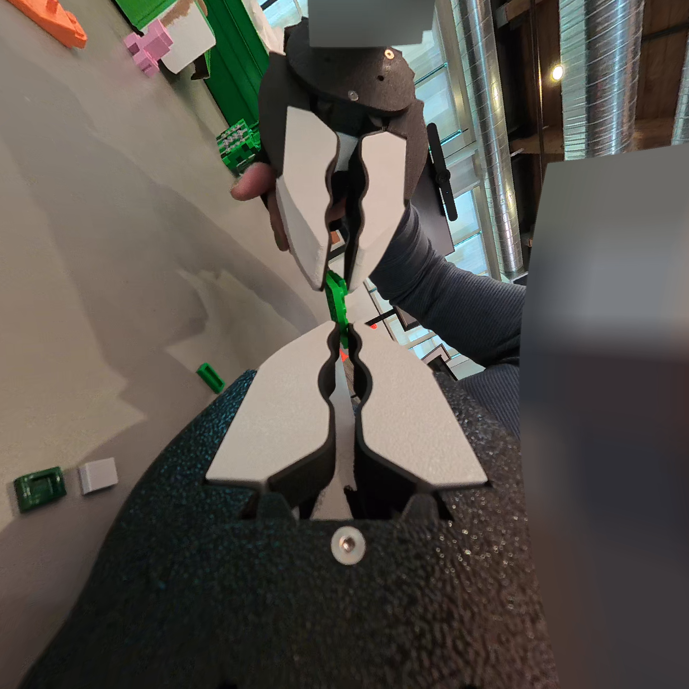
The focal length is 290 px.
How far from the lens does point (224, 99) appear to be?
55.7 cm

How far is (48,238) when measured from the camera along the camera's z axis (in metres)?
0.107

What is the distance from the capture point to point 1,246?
9.1 cm

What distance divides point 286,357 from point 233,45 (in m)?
0.717

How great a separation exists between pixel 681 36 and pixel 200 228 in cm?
366.0

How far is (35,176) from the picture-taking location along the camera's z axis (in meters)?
0.114

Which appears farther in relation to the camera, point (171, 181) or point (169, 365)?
point (171, 181)

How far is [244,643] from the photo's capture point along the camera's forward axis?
0.040 m

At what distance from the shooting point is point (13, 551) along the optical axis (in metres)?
0.064

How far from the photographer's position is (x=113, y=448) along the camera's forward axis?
0.306ft

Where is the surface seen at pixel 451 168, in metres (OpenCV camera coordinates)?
(1.442, -2.357, 3.878)

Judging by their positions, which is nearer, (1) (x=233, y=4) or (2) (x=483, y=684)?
(2) (x=483, y=684)

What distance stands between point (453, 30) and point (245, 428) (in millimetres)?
4835

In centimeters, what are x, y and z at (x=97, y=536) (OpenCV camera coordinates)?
(-6.7, 5.2, 7.9)

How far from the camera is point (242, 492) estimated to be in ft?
0.201

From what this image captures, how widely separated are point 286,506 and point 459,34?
4308 mm

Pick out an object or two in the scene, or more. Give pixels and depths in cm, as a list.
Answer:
- table [93, 242]: 12.5 cm
